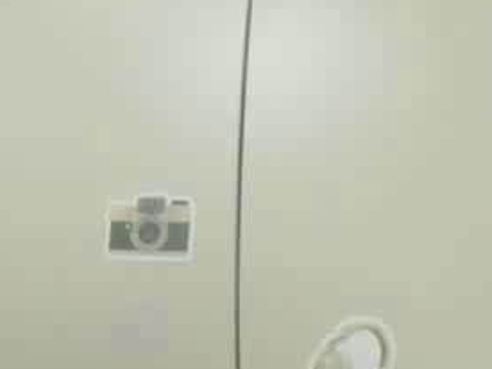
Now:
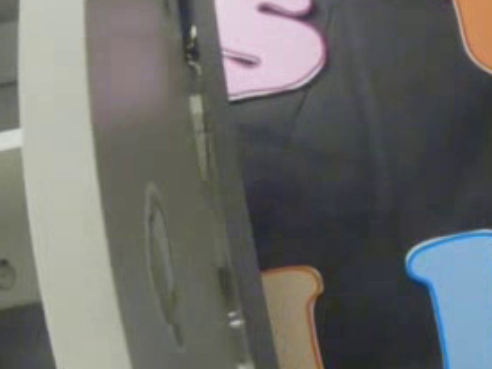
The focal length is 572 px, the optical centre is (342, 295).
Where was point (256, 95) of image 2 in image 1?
out of view
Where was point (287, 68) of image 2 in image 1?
out of view
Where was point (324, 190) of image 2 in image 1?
out of view
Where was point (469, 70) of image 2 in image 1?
out of view
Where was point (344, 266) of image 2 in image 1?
out of view
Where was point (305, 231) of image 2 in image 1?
out of view
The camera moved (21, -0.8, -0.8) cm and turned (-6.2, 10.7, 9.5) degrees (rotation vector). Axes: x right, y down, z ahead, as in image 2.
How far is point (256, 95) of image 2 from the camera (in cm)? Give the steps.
Match in image 1: out of view, so can't triangulate
Depth by eye: about 79.6 cm
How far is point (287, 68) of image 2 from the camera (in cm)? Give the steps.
Match in image 1: out of view, so can't triangulate
Depth by eye: about 80.2 cm
